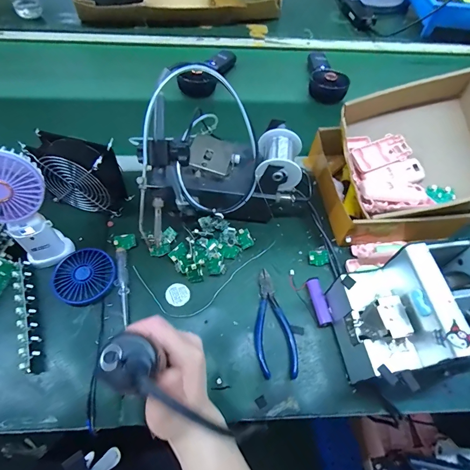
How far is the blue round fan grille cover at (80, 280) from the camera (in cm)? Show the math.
Opposite edges: (52, 278), (115, 278)
Real size across the line of sight: about 9.3 cm
Apparent size = 115 - 52 = 63 px
Focal length: about 320 px
Distance from the camera = focal length * real size / apparent size = 320 * 9.3 / 63 = 47.2 cm
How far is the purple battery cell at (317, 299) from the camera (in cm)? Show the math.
Opposite edges: (312, 278), (327, 325)
Real size across the line of sight: about 7.4 cm
Apparent size = sqrt((327 - 312)^2 + (325 - 278)^2) = 49 px
Distance from the camera = focal length * real size / apparent size = 320 * 7.4 / 49 = 48.3 cm
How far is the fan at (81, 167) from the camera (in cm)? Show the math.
Opposite edges: (20, 144), (120, 215)
Real size across the line of sight: about 19.4 cm
Apparent size = sqrt((120 - 20)^2 + (215 - 144)^2) = 123 px
Distance from the camera = focal length * real size / apparent size = 320 * 19.4 / 123 = 50.5 cm
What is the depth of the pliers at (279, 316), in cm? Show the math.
Opposite edges: (262, 269), (290, 379)
Real size across the line of sight: about 16.0 cm
Apparent size = sqrt((290 - 262)^2 + (379 - 269)^2) = 114 px
Distance from the camera = focal length * real size / apparent size = 320 * 16.0 / 114 = 44.9 cm
